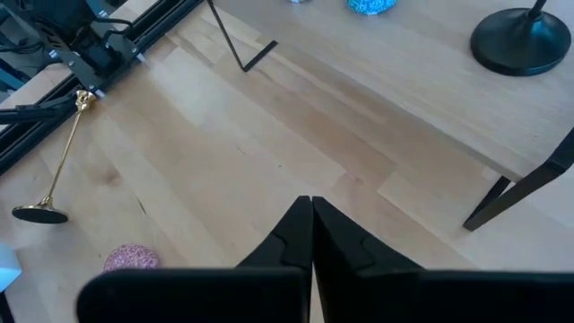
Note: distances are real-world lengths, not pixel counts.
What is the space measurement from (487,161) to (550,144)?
41mm

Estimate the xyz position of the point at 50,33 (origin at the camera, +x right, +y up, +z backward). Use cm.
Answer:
(-39.5, 21.2, -48.6)

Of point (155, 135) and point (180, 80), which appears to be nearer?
point (155, 135)

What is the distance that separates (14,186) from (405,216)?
0.66 metres

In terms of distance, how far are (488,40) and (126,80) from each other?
1.934ft

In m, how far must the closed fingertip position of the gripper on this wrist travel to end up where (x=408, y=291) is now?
0.07

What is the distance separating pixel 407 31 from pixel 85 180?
525mm

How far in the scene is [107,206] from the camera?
0.46m

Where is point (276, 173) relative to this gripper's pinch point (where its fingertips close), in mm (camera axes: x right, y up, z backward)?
(-23, -1, -303)

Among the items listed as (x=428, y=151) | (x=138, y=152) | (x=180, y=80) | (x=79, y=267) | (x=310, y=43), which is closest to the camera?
(x=310, y=43)

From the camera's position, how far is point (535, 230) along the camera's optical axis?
31.2cm

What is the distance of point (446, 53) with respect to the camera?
259 mm

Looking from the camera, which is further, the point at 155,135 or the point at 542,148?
the point at 155,135

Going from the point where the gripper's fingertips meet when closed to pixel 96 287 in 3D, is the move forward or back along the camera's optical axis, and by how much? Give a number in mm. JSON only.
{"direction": "back", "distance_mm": 75}

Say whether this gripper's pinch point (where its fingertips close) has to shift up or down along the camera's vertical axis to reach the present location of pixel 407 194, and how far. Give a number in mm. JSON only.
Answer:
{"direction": "down", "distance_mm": 24}

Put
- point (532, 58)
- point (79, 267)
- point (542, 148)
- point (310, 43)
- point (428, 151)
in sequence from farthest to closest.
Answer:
1. point (79, 267)
2. point (428, 151)
3. point (310, 43)
4. point (532, 58)
5. point (542, 148)

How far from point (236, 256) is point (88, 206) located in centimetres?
27.2

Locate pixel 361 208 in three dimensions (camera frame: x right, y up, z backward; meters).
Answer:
(0.095, -0.061, -0.364)

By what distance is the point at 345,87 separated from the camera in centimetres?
44.6

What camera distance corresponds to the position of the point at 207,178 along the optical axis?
435mm

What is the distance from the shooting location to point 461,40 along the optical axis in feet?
0.85

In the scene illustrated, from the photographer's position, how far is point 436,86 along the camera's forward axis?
0.25 meters

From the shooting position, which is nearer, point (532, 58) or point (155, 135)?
point (532, 58)

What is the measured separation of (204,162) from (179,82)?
183 millimetres

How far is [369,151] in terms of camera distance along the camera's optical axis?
394 millimetres

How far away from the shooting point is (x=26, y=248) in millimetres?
458

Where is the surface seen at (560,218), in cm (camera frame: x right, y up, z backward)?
(29.5, -6.3, -31.1)
